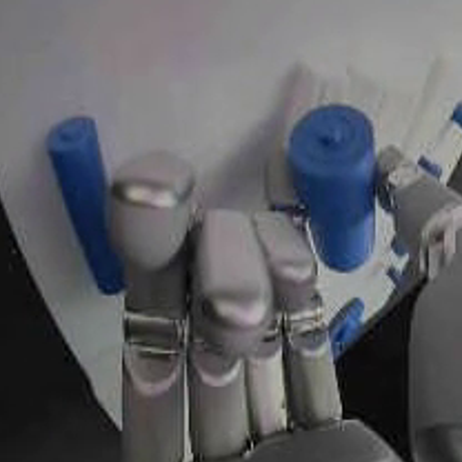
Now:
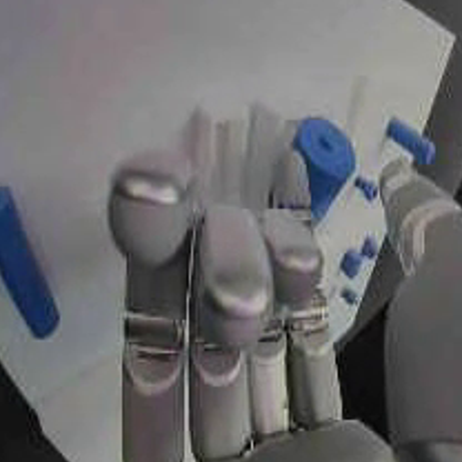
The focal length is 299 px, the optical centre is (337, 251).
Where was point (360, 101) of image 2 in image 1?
[435, 77]
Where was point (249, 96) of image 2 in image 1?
[344, 53]
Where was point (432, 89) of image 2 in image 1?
out of view
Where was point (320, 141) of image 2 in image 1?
moved
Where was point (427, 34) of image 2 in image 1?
out of view
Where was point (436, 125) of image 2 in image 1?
out of view
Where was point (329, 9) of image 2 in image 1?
out of view
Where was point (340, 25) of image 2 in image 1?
out of view
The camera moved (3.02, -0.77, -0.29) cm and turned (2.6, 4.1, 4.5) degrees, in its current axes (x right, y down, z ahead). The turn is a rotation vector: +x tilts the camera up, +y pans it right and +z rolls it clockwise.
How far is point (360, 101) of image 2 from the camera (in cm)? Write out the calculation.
In image 1: (435, 77)
Lens distortion: too large to triangulate
Estimated depth: about 19.8 cm
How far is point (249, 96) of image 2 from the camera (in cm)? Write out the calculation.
In image 1: (344, 53)
Lens distortion: too large to triangulate
Estimated depth: about 13.2 cm
